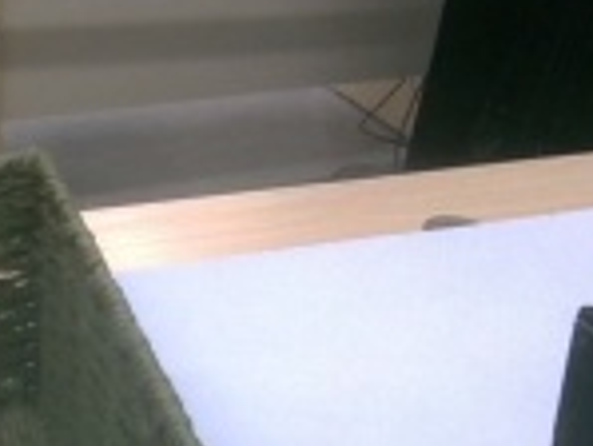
[request] Report the depth value at the point at (185, 308). Report lengths in cm.
[reply] About 44.6cm.
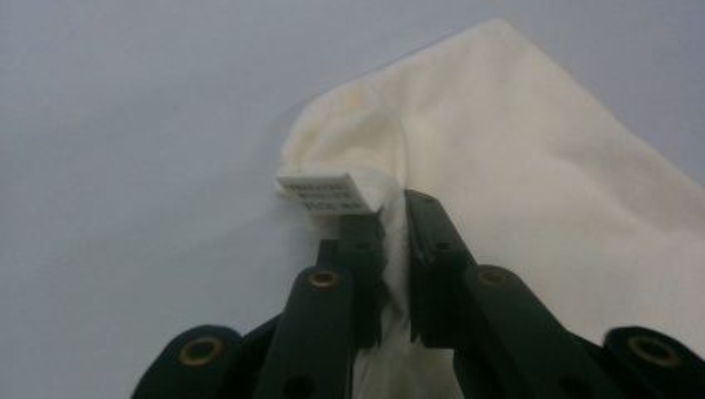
[request] Report the depth value at the small white label seen at (326, 192). Report lengths in cm.
[reply] About 8.1cm.
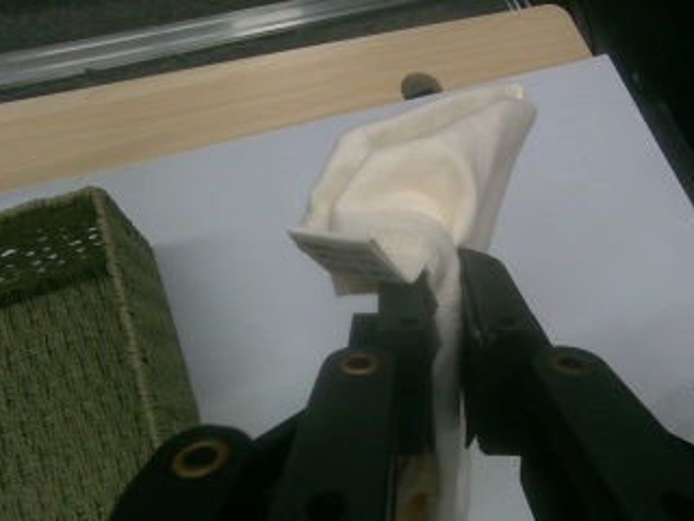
[request] Report the depth value at the small white label seen at (352, 257). Report lengths in cm.
[reply] About 9.4cm.
